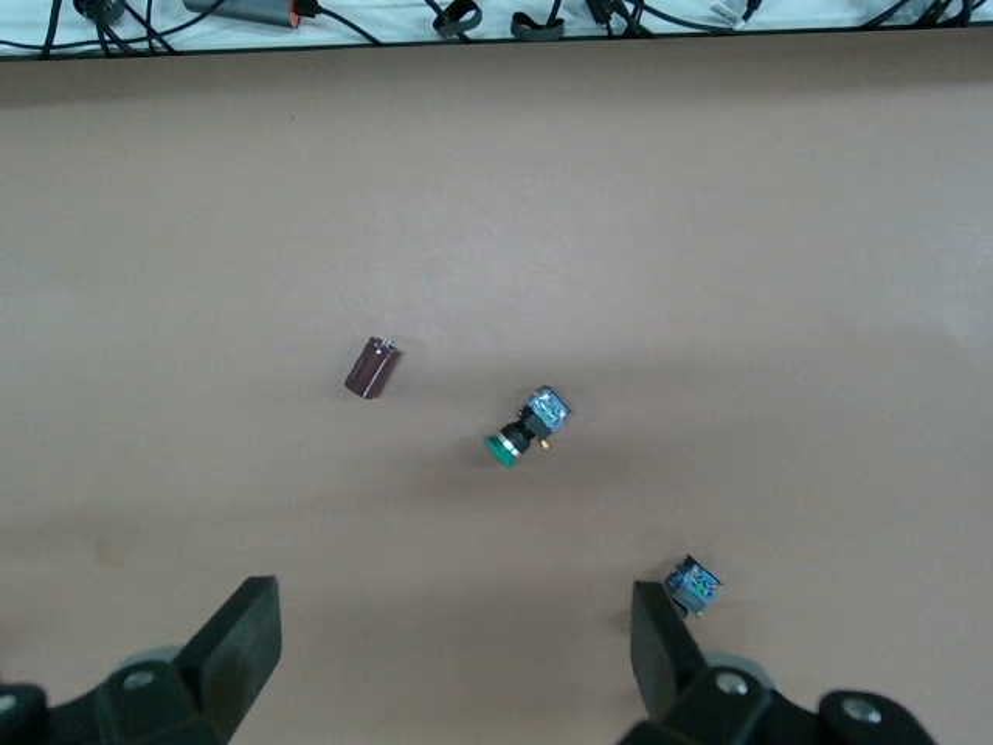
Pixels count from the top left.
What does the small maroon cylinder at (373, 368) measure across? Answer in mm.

35 mm wide.

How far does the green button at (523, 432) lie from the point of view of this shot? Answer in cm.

Close to 54.7 cm.

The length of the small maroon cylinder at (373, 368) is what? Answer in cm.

Somewhere around 5.6 cm.

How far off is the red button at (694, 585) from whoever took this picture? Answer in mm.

About 556 mm.

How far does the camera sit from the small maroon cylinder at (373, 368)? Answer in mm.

It's about 537 mm away.

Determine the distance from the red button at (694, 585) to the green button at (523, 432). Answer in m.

Looks like 0.215 m.

